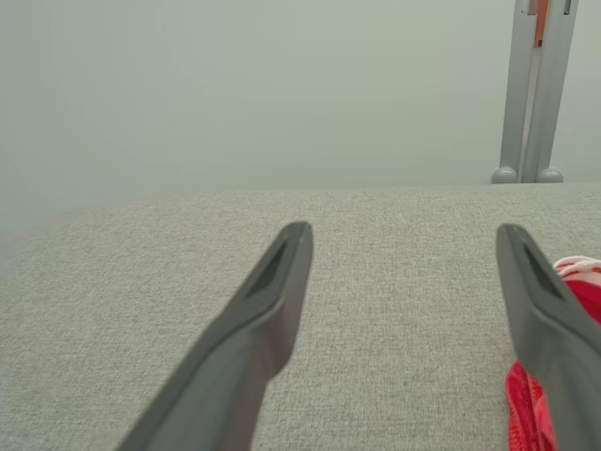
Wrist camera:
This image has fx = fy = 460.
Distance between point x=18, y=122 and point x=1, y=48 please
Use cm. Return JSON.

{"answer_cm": 11.2}

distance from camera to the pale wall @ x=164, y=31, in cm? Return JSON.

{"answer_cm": 65.4}

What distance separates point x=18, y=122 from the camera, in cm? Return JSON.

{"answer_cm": 77.3}

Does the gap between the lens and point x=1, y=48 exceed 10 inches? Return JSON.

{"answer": true}

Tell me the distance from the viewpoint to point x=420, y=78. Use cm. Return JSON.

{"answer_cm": 62.1}

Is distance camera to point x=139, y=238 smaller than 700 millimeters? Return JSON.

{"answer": true}

